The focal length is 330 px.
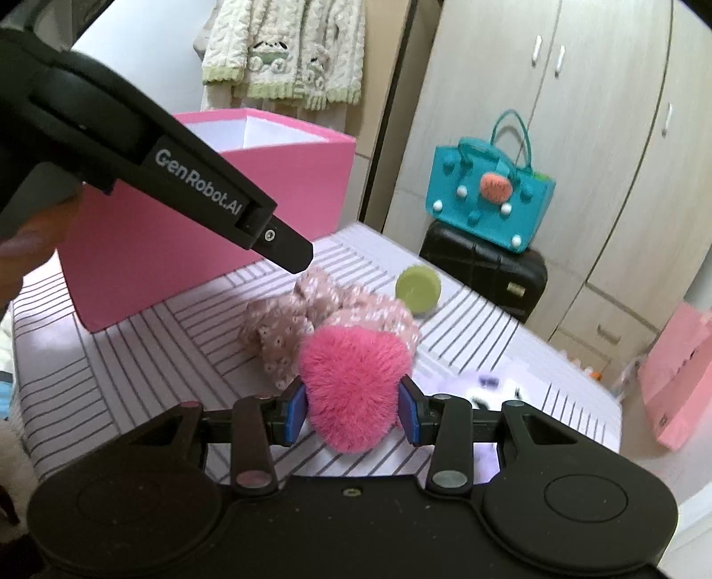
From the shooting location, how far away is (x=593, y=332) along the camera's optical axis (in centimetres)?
90.2

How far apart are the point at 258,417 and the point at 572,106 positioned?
3.426 ft

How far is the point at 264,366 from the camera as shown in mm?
216

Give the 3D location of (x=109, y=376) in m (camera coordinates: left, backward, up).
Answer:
(0.162, -0.175, -0.044)

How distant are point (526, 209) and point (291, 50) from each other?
829 mm

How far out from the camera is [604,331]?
34.41 inches

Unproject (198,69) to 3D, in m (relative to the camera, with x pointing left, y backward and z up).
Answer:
(0.716, -1.115, 1.120)

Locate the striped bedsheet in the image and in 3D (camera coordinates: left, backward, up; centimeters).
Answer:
[134, 356], at (15.2, -19.3, -3.3)

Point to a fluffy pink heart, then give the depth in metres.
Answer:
[352,379], 0.132 metres

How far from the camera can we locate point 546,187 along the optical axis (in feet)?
2.16

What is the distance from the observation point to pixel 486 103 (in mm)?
784

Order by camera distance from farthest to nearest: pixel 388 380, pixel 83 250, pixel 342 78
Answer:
pixel 342 78, pixel 83 250, pixel 388 380

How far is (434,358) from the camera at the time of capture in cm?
25.7

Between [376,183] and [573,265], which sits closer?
[573,265]

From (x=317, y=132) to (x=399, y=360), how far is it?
0.30m

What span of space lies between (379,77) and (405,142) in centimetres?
30.2

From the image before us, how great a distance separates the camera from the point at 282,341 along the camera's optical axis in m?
0.20

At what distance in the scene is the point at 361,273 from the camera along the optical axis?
0.33 meters

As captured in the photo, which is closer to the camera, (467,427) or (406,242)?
(467,427)
